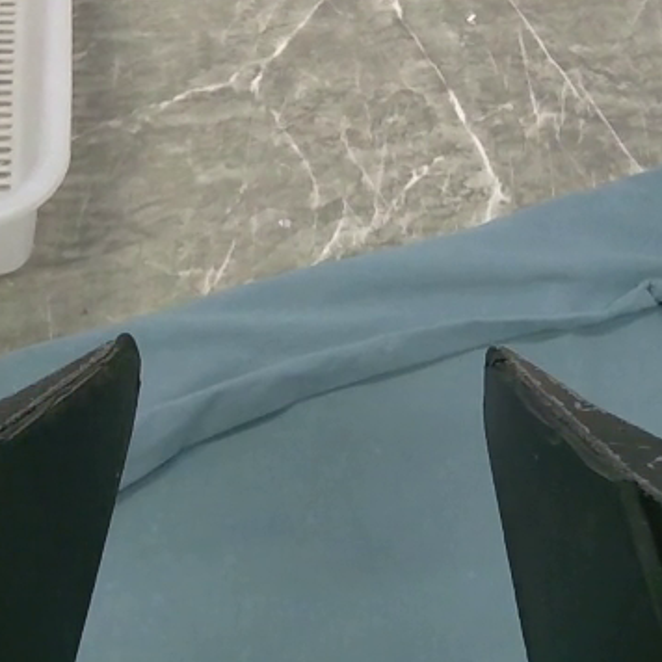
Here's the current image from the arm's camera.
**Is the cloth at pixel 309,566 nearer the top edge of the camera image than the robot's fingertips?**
No.

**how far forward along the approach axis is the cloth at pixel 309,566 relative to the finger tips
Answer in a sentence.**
The remaining forward travel before the fingers are even with the cloth at pixel 309,566 is 3.1 centimeters.

